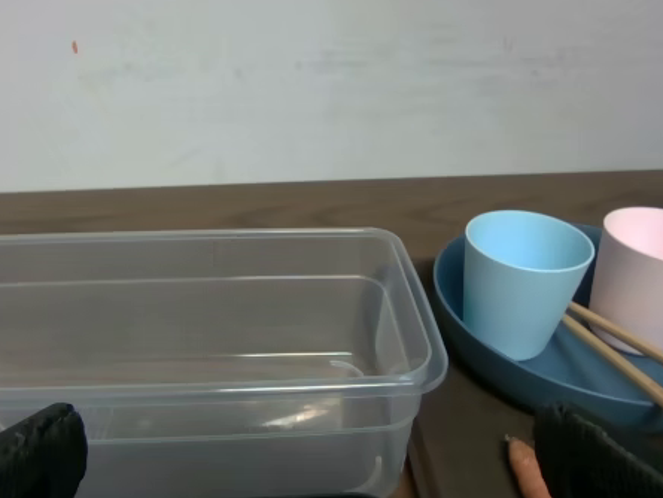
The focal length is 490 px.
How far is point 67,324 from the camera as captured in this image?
0.328 meters

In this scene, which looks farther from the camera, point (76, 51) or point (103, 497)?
point (76, 51)

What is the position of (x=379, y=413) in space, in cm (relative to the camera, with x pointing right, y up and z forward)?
(2.0, -7.1, 20.8)

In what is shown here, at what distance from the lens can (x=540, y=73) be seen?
592mm

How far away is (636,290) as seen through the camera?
0.311 m

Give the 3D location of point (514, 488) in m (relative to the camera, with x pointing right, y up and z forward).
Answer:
(0.097, -0.127, 0.258)

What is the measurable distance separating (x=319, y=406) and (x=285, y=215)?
0.354 meters

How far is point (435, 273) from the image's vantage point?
35.0 centimetres

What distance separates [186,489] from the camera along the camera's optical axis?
227 mm

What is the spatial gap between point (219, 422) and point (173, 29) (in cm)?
47.1

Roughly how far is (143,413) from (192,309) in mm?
128

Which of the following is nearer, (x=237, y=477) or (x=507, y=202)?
(x=237, y=477)

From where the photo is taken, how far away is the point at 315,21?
1.769 feet

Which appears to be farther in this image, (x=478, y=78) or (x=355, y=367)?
(x=478, y=78)

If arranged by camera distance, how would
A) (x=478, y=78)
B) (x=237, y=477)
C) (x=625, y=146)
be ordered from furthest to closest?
1. (x=625, y=146)
2. (x=478, y=78)
3. (x=237, y=477)

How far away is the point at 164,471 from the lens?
0.218 m

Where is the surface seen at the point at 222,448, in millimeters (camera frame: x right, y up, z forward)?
(-49, -89, 212)

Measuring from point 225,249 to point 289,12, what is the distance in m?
0.349

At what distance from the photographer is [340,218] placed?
532mm

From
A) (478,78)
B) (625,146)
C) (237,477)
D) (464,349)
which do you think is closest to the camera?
(237,477)

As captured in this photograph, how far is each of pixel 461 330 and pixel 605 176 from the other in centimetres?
46.0

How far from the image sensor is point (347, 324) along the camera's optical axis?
0.336m
